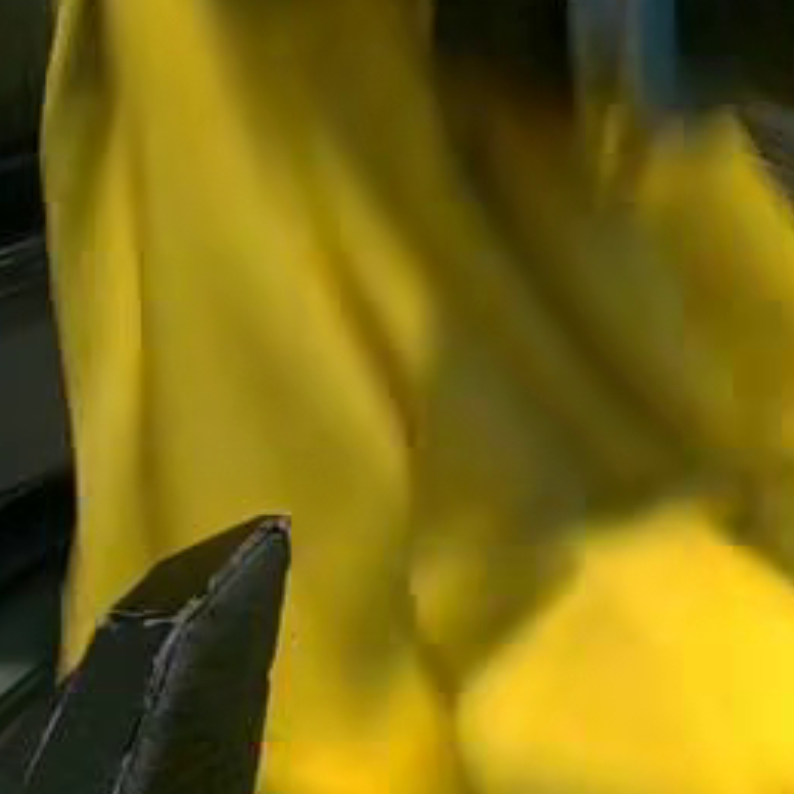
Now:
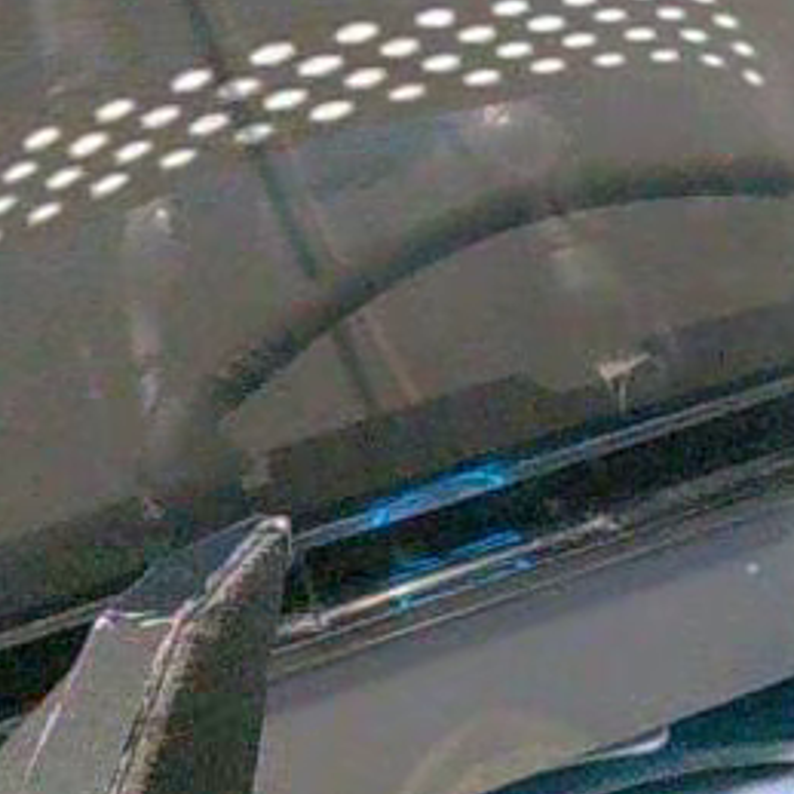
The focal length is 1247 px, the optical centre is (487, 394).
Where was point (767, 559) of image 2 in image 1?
hidden
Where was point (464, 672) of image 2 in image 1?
[23, 363]
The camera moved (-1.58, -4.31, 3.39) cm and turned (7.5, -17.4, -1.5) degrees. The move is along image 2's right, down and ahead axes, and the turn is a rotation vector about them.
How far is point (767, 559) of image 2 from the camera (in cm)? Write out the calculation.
In image 1: hidden, so can't triangulate
Depth ≈ 38.3 cm
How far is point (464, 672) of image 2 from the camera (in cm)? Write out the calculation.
In image 1: (23, 363)
Lens distortion: small
Without the rotation = (23, 363) rotated by (-7.5, 17.4, 1.5) degrees = (420, 518)
Parallax in y = 518 − 672 = -154 px
Pixels from centre = 518 − 394 = 124 px
Depth = (focal length × move down − pixels from centre × move ahead) ÷ parallax = (1247 × (-4.31) − 124 × 3.39) ÷ (-154) = (-5374.57 − 420.36) ÷ (-154) = -5794.93 ÷ (-154) = 37.6 cm
